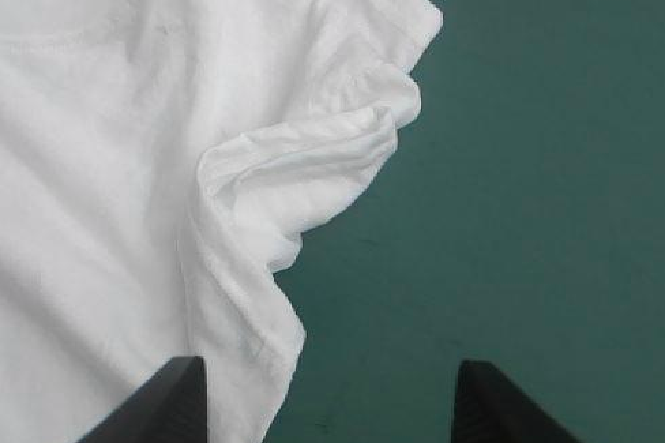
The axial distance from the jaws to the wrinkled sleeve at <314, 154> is 15.8 centimetres.
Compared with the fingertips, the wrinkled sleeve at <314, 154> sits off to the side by 0.6 centimetres to the left.
